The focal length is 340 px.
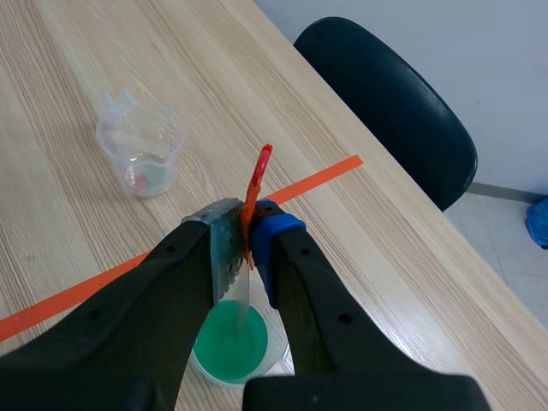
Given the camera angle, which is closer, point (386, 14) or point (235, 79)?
point (235, 79)

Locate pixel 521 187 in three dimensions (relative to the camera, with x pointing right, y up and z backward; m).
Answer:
(1.204, 0.079, -1.645)

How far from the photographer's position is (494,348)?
450mm

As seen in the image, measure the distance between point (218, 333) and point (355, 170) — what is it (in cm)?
32.7

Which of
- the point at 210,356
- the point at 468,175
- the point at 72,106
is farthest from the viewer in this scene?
the point at 468,175

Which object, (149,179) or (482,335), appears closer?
(149,179)

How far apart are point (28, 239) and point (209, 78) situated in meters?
0.355

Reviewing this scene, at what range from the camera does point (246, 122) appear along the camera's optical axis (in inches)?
20.98

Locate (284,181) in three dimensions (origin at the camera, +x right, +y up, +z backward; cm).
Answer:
(0.8, 3.2, -49.5)

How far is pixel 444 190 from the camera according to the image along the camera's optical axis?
0.558 meters

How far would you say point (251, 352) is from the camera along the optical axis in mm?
350

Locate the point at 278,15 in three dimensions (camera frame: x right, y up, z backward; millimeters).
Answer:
(-1, 498, -879)

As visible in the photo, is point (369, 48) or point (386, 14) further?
point (386, 14)

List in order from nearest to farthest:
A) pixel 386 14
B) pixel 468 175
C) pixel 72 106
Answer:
1. pixel 72 106
2. pixel 468 175
3. pixel 386 14

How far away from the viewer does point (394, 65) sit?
603 millimetres

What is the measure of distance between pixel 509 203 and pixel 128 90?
1869 mm

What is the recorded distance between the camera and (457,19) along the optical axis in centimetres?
90.3

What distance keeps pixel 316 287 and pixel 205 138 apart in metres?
0.452

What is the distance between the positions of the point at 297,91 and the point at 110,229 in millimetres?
390

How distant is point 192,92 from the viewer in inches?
21.08

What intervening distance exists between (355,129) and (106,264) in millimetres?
443

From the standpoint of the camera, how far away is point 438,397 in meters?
0.044

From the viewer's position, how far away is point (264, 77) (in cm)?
59.8
